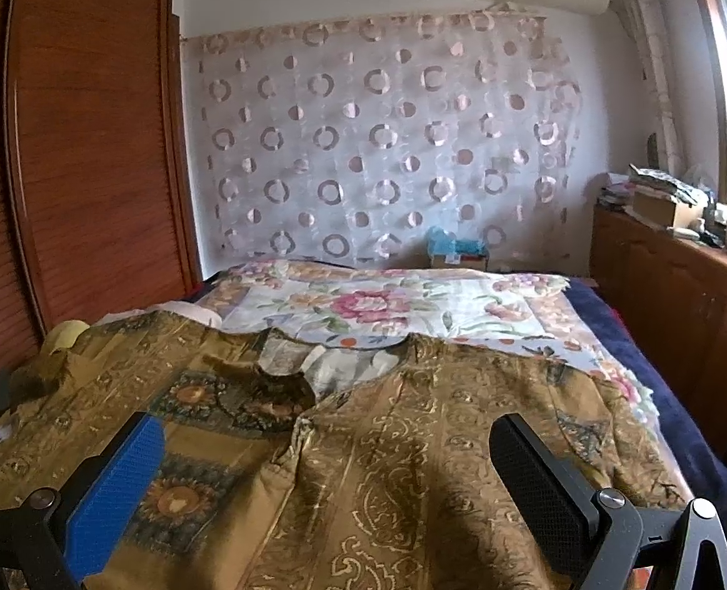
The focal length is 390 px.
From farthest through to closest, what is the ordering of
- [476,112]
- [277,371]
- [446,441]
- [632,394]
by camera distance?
1. [476,112]
2. [632,394]
3. [277,371]
4. [446,441]

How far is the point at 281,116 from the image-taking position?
2.006 m

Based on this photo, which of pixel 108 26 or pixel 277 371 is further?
pixel 108 26

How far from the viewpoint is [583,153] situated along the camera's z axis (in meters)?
1.845

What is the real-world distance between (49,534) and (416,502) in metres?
0.236

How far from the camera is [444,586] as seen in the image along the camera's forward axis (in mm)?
174

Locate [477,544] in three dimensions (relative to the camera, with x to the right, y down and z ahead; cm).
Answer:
(7.2, 14.8, 18.9)

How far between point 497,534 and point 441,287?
3.961 ft

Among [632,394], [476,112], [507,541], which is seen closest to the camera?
[507,541]

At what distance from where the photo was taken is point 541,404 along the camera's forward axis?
1.099 feet

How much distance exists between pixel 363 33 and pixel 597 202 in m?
1.637

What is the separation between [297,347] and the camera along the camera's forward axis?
464 mm

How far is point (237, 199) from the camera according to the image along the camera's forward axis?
7.268 feet

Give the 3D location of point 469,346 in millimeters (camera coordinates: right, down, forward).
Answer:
(125, 59, 438)

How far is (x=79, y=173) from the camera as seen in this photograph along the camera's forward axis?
0.812m

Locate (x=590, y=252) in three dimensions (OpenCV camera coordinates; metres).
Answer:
(1.371, -0.262, 2.027)

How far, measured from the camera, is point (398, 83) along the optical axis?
6.147 feet

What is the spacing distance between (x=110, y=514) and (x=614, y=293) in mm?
2182

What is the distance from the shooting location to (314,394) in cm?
35.3

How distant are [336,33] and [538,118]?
120.4 centimetres

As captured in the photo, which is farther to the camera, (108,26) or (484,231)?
(484,231)

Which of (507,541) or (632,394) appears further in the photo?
(632,394)

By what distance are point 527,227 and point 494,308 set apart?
106.6 centimetres
